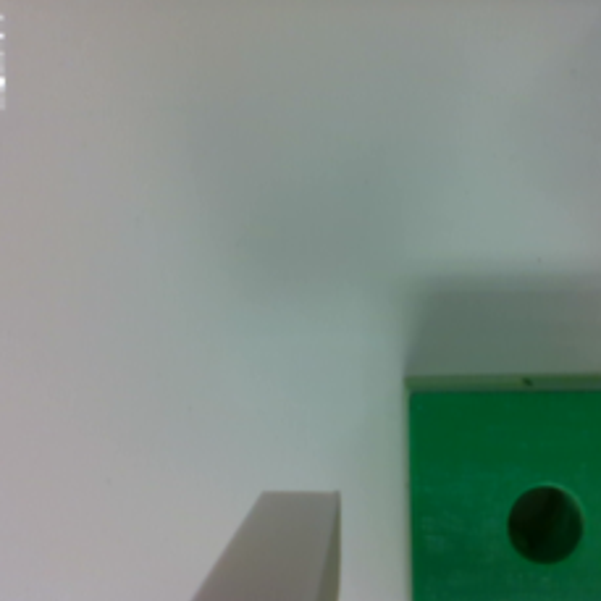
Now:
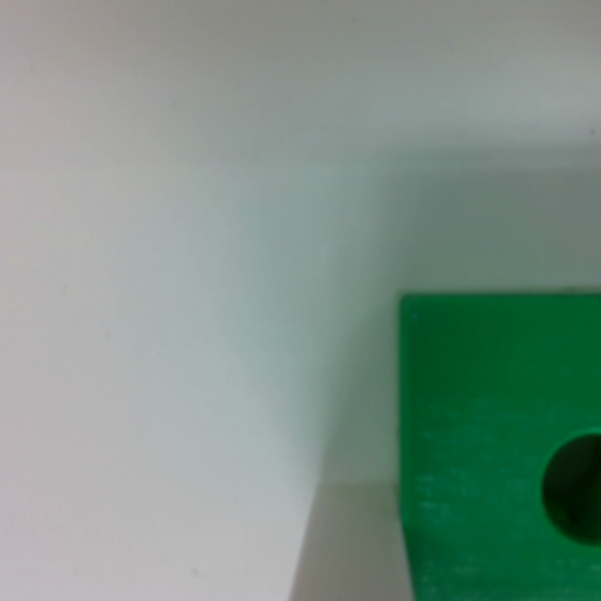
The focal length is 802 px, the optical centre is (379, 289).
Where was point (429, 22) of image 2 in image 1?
[427, 183]
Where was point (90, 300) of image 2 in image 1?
[186, 377]
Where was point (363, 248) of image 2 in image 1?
[379, 341]
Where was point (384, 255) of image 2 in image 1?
[394, 346]
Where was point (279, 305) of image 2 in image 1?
[319, 381]
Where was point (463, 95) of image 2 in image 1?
[451, 234]
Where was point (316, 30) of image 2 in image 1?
[348, 189]
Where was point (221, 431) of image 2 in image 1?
[276, 471]
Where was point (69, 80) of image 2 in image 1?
[175, 223]
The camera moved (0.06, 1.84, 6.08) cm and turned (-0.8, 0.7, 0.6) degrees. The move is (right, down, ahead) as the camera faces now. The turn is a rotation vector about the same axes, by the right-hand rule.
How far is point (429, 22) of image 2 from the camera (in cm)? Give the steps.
Same point in image 1: (427, 183)
Lens distortion: small
Corrected for the turn = (427, 183) rotated by (0.8, -0.7, -0.6) degrees = (416, 171)
Parallax in y = 171 - 22 = 149 px
Pixels from centre = 171 - 289 = -118 px
Depth = (focal length * move down - pixels from centre * move ahead) / parallax = (802 * 1.84 - (-118) * 6.08) / 149 = (1475.68 - (-717.44)) / 149 = 2193.12 / 149 = 14.7 cm
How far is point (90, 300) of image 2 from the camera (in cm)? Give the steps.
Same point in image 1: (186, 377)
Lens distortion: small
Corrected for the turn = (186, 377) rotated by (0.8, -0.7, -0.6) degrees = (177, 368)
Parallax in x = 177 - 90 = 87 px
Pixels from centre = 177 - 379 = -202 px
Depth = (focal length * move right - pixels from centre * move ahead) / parallax = (802 * 0.06 - (-202) * 6.08) / 87 = (48.12 - (-1228.16)) / 87 = 1276.28 / 87 = 14.7 cm
